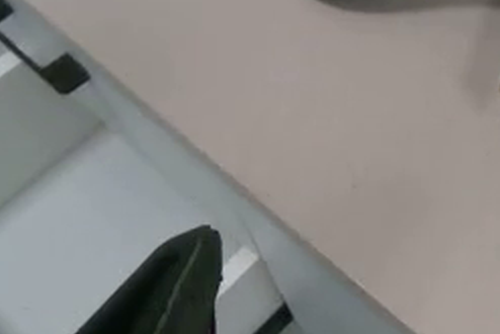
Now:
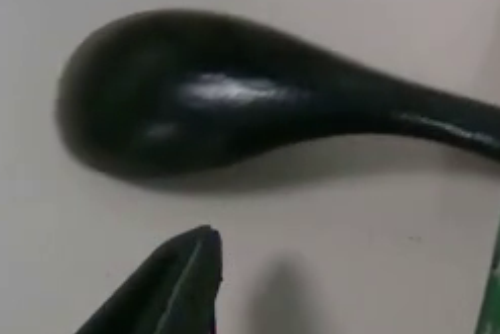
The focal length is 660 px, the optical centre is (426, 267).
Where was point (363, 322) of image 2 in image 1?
[443, 83]
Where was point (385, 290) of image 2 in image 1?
[454, 69]
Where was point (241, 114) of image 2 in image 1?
out of view
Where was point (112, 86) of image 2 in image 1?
out of view
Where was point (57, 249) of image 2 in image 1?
[284, 44]
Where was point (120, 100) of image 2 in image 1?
out of view
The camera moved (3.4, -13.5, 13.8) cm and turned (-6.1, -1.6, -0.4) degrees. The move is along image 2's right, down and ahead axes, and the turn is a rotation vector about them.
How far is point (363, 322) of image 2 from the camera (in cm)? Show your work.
Match in image 1: (443, 83)
Lens distortion: small
With the camera's turn undone = (443, 83) rotated by (6.1, 1.6, 0.4) degrees = (464, 5)
Disparity in y = 5 - 322 = -317 px
Pixels from centre = 5 - 267 = -262 px
Depth = (focal length * move down - pixels from centre * move ahead) / disparity = (660 * (-13.5) - (-262) * 13.8) / (-317) = (-8910 - (-3615.6)) / (-317) = -5294.4 / (-317) = 16.7 cm
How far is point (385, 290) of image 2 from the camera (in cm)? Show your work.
Match in image 1: (454, 69)
Lens distortion: small
With the camera's turn undone = (454, 69) rotated by (6.1, 1.6, 0.4) degrees = (476, -11)
Disparity in y = -11 - 290 = -301 px
Pixels from centre = -11 - 267 = -278 px
Depth = (focal length * move down - pixels from centre * move ahead) / disparity = (660 * (-13.5) - (-278) * 13.8) / (-301) = (-8910 - (-3836.4)) / (-301) = -5073.6 / (-301) = 16.9 cm
